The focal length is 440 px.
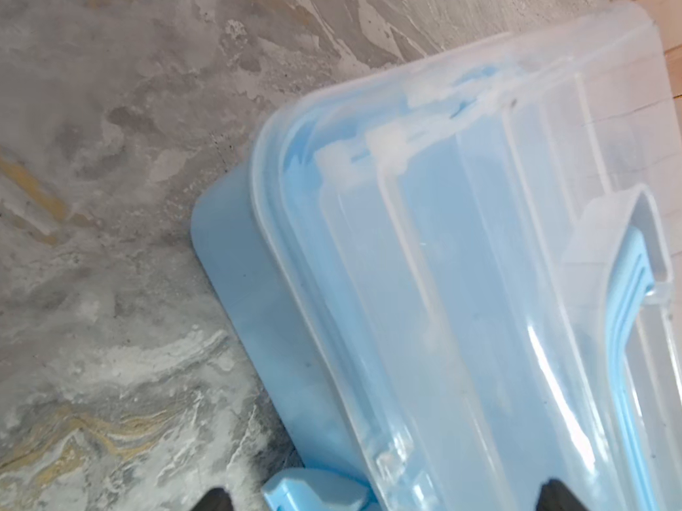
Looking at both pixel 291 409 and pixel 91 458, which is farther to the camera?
pixel 291 409

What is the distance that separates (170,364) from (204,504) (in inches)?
3.21

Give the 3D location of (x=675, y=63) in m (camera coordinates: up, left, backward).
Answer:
(0.225, -0.419, -0.510)

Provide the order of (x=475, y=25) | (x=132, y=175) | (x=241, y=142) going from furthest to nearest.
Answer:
(x=475, y=25), (x=241, y=142), (x=132, y=175)

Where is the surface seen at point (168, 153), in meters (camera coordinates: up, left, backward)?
(0.035, 0.063, -0.170)

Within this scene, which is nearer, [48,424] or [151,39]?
[48,424]

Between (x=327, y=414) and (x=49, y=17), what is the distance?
0.15m

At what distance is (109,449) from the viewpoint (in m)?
0.15

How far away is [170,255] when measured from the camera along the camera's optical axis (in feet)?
0.55

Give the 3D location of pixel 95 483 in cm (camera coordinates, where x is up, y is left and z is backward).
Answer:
(-6.7, 7.6, -14.7)

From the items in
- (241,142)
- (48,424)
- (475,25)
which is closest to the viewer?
(48,424)

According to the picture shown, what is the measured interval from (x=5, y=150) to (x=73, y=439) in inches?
3.32

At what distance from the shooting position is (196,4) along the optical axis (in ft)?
0.60

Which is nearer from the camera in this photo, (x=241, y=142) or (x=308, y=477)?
(x=308, y=477)

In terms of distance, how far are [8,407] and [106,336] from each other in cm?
2.9

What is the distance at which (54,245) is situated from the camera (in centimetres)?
14.7

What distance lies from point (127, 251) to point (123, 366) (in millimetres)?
36

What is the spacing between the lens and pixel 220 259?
16.0 cm

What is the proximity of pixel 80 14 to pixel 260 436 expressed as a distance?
0.15 metres

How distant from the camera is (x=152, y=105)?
169 mm

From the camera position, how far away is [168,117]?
17.2cm

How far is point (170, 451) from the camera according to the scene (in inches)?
6.31

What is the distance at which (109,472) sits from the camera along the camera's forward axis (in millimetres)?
149
